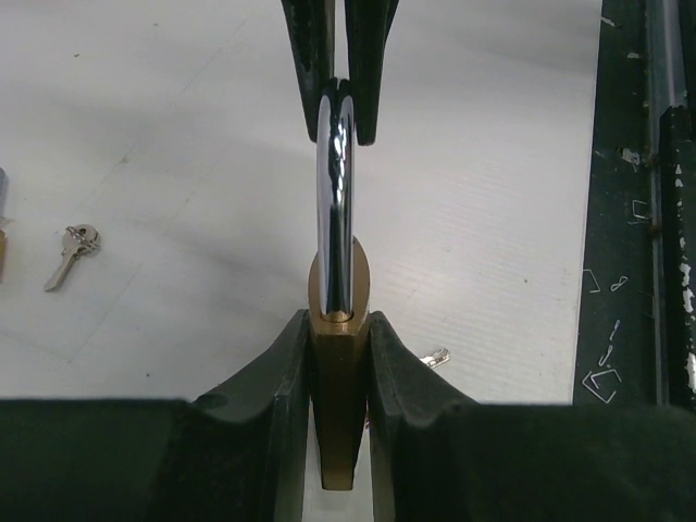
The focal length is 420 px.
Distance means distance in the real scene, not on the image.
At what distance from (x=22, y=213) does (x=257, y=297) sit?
4.97 inches

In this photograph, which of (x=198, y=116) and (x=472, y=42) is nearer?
(x=198, y=116)

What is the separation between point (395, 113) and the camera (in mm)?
248

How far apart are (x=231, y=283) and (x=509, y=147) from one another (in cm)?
16.8

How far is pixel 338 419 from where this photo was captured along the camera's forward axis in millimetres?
104

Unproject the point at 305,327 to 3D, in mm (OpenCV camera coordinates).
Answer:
(-13, 18, 123)

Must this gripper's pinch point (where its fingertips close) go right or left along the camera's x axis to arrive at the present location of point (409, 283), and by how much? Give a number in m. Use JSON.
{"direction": "right", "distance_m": 0.030}

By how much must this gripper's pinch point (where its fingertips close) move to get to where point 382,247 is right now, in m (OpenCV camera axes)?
(0.019, -0.028, 0.049)

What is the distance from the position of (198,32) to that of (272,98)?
0.089 metres

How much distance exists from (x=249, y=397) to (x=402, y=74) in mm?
246

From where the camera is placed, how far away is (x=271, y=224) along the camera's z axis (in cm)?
20.3

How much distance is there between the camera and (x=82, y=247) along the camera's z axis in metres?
0.189

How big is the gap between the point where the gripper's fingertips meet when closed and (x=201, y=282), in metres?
0.073

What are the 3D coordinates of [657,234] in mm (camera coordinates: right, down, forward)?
(165, -18, 225)

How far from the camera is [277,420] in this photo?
6.0 cm

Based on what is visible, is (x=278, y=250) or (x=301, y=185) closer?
(x=278, y=250)

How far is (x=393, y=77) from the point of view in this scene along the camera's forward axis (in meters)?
0.265

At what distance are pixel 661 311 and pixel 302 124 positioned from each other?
0.679 ft

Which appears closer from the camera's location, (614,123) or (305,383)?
(305,383)

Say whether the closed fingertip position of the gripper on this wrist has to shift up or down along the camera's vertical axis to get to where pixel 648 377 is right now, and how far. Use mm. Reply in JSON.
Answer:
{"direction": "down", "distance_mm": 31}

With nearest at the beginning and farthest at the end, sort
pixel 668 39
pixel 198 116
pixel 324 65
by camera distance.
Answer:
pixel 324 65 < pixel 198 116 < pixel 668 39

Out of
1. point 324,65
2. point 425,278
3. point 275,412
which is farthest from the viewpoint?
point 425,278

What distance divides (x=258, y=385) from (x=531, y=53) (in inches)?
11.71

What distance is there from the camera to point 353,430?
0.348ft

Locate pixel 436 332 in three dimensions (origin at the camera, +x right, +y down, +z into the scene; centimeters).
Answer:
(3.6, 2.7, 17.7)

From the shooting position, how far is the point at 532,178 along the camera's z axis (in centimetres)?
22.4

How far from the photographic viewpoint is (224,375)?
0.542 ft
